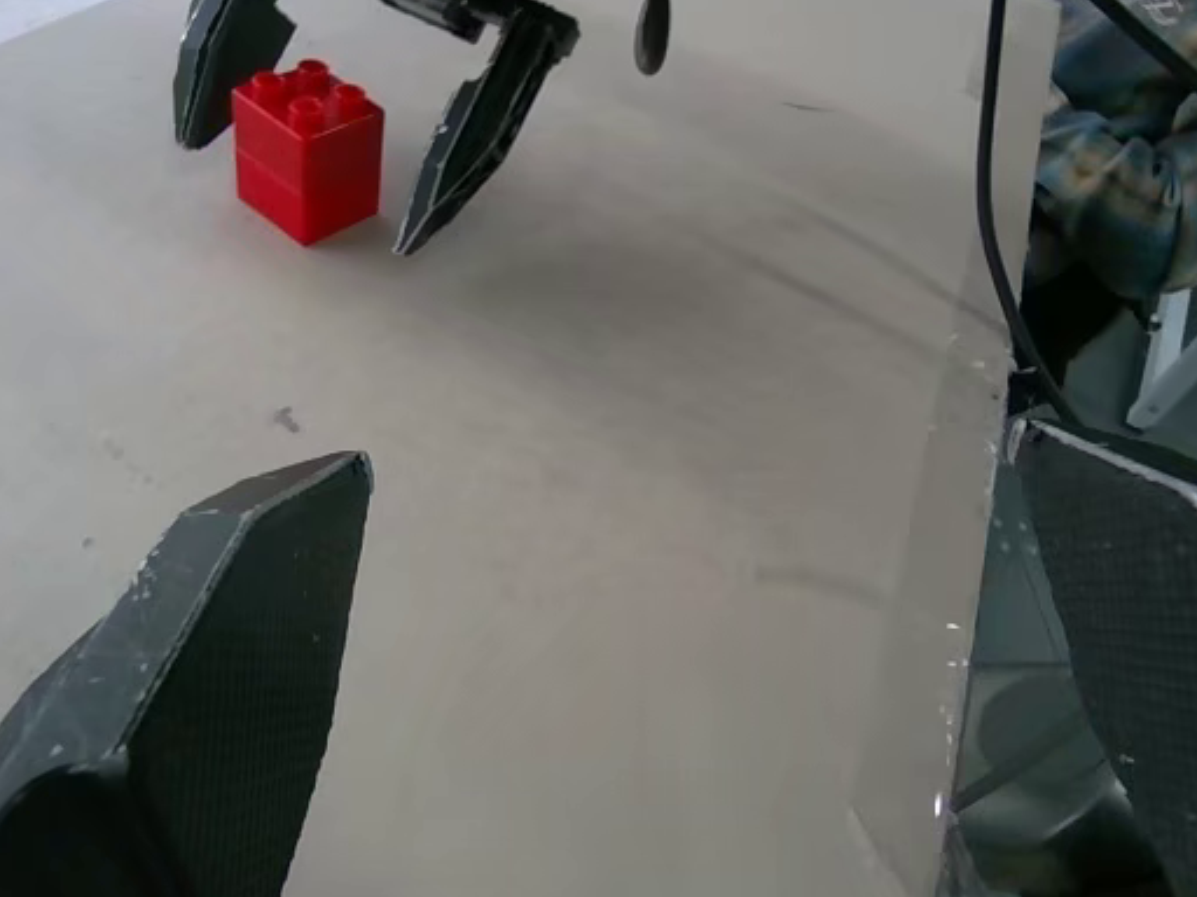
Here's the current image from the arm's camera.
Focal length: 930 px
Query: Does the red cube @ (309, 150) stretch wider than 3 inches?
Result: nope
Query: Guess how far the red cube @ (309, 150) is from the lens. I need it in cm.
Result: 25.4 centimeters
